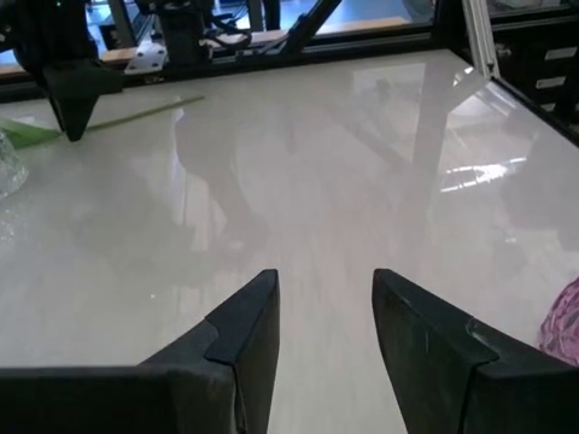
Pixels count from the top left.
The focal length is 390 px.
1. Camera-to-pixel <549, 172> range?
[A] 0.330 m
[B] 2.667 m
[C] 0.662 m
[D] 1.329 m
A
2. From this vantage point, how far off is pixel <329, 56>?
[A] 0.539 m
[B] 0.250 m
A
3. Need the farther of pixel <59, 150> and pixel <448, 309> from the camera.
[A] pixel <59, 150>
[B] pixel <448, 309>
A
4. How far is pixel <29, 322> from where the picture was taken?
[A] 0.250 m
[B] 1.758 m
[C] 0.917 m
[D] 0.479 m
A
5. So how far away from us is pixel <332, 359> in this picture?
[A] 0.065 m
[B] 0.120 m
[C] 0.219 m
C
